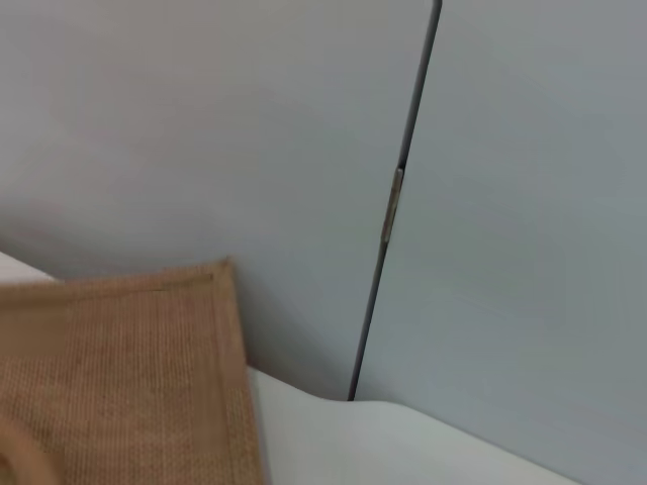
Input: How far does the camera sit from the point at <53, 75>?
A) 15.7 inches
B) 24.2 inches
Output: A)
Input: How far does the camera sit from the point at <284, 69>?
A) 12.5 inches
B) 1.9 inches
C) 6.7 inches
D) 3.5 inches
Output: A)
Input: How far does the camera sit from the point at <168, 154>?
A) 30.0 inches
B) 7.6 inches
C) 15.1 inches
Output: C)
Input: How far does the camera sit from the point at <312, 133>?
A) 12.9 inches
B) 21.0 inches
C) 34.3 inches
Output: A)
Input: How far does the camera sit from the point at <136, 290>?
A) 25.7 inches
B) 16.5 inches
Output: B)
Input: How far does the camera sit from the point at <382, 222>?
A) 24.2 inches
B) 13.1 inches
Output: B)
